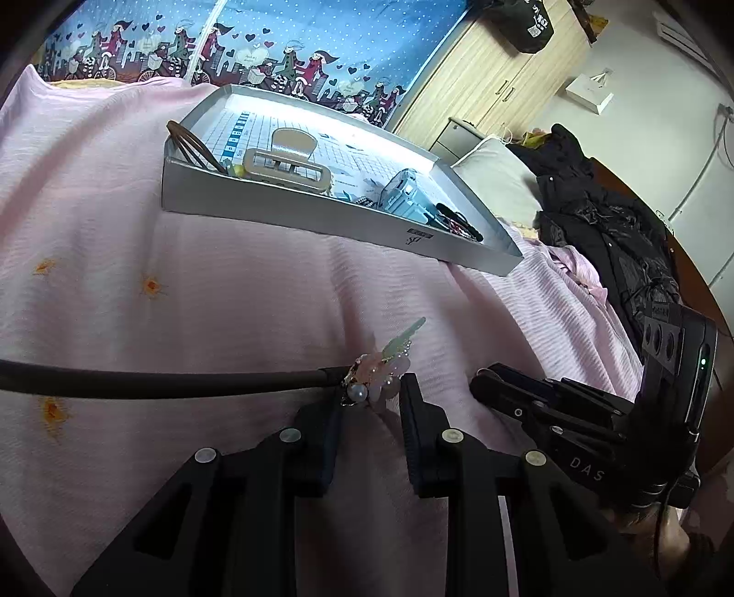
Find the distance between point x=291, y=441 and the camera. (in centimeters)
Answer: around 7.1 cm
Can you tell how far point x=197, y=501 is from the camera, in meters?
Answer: around 0.044 m
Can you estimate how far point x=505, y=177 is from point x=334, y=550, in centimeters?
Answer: around 90.2 cm
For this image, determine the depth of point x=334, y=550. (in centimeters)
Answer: around 7.2 cm
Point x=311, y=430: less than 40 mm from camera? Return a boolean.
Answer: false
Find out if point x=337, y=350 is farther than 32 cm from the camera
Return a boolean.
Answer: false
